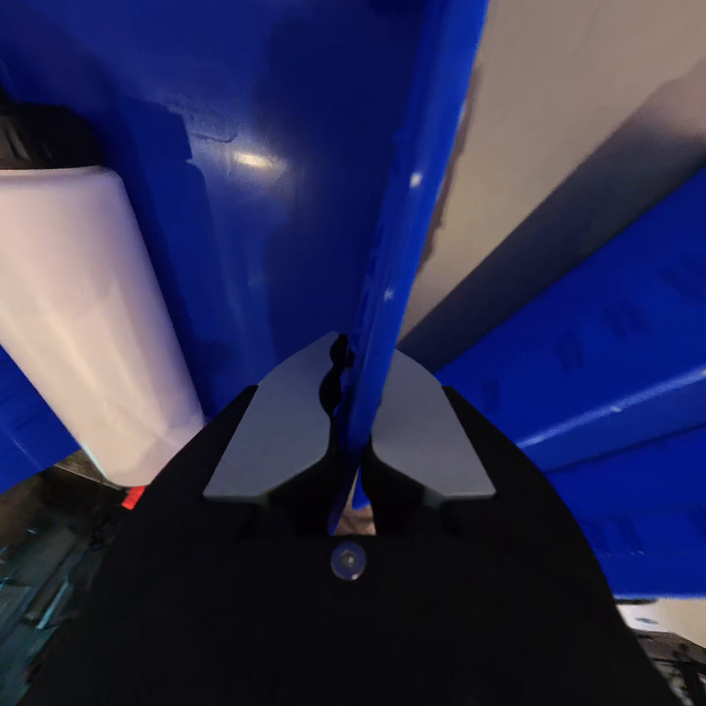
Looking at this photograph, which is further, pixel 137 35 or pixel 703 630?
pixel 703 630

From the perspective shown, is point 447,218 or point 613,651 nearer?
point 613,651

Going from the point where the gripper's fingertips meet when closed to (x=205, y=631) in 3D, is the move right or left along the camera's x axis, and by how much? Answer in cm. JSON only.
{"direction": "left", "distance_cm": 2.0}

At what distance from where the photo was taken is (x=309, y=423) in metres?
0.08

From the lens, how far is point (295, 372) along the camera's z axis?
0.10m

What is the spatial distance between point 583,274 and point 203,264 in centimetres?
20.0

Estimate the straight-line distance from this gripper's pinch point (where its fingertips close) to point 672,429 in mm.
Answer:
282

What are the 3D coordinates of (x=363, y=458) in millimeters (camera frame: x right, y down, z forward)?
(3, 28, 80)

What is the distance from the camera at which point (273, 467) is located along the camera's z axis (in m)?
0.07

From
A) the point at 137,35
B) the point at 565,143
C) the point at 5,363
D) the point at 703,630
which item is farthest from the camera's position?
the point at 703,630

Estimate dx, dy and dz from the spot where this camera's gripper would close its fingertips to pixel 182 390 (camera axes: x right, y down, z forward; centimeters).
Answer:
(-10.9, 3.0, 4.6)

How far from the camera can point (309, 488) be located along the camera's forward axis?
2.74 inches

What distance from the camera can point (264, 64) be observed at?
0.11 metres

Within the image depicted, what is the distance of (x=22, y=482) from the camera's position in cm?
323.5

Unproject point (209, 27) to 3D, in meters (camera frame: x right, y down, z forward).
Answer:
(-0.050, -0.112, 0.102)

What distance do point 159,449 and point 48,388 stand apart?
6.6 centimetres

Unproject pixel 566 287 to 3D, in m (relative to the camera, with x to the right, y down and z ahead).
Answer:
(0.112, -0.034, 0.155)

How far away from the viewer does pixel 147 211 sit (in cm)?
14.8

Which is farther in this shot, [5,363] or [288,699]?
[5,363]

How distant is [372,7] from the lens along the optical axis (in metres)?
0.09

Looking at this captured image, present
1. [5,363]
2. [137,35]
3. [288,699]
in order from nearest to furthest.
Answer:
[288,699] → [137,35] → [5,363]

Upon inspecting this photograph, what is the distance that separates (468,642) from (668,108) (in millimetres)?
199

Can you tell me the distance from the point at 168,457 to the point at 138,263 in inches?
4.81

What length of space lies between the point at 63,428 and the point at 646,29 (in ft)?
1.20

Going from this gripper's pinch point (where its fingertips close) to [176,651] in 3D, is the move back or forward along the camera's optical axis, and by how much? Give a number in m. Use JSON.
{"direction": "back", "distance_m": 0.105}

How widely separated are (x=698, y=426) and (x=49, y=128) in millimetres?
424

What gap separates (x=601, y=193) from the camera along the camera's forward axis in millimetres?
146
